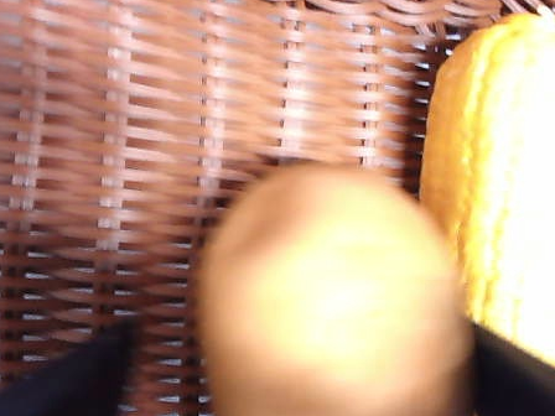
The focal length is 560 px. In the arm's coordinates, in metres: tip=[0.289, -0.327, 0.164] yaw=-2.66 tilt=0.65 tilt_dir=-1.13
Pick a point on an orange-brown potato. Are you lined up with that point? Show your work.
Orange-brown potato: at (336, 346)
Going straight down, the gripper lands at: (295, 334)
Offset right in the image ~ 0.006 m
Offset up in the image ~ -0.004 m
Image right, in the arm's axes = (cos(yaw), sin(yaw)) = (cos(-2.66), sin(-2.66)) = (-0.886, -0.463)
Image up, in the arm's axes = (-sin(yaw), cos(yaw)) = (0.463, -0.886)
Move = offset right * image right + offset up * image up = 0.006 * (-0.886, -0.463) + (-0.004) * (0.463, -0.886) = (-0.007, 0.001) m
Goal = tip + move = (0.289, -0.327) + (-0.007, 0.001) = (0.282, -0.326) m
Length of the move = sqrt((-0.007)**2 + 0.001**2) = 0.007 m
Lined up (within 0.02 m)? 0.007 < 0.02, so yes
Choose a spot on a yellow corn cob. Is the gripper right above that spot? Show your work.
Yellow corn cob: at (528, 171)
Going straight down, the gripper lands at: (295, 334)
Offset right in the image ~ 0.051 m
Offset up in the image ~ 0.034 m
Image right, in the arm's axes = (cos(yaw), sin(yaw)) = (cos(-2.66), sin(-2.66)) = (-0.886, -0.463)
Image up, in the arm's axes = (-sin(yaw), cos(yaw)) = (0.463, -0.886)
Move = offset right * image right + offset up * image up = 0.051 * (-0.886, -0.463) + 0.034 * (0.463, -0.886) = (-0.029, -0.054) m
Goal = tip + move = (0.289, -0.327) + (-0.029, -0.054) = (0.260, -0.381) m
Length of the move = sqrt((-0.029)**2 + (-0.054)**2) = 0.061 m
Lined up (within 0.02 m)? 0.061 >= 0.02, so no
